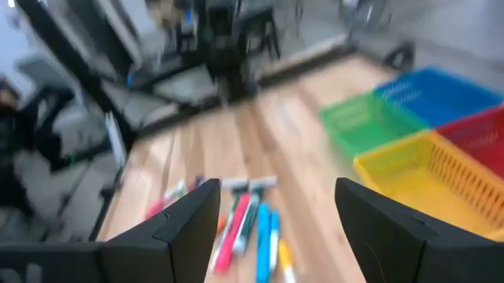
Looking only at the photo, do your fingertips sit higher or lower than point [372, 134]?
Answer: lower
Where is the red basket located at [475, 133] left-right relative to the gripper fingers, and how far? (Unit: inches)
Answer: right by 11.6
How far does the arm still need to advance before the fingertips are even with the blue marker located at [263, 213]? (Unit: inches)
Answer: 9.1
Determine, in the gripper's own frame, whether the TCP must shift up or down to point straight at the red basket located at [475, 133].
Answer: down
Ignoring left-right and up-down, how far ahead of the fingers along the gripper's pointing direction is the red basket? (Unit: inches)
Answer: 9.2
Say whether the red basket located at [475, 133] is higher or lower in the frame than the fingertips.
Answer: higher
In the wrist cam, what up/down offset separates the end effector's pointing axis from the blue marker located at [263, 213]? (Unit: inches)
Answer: down by 7.1
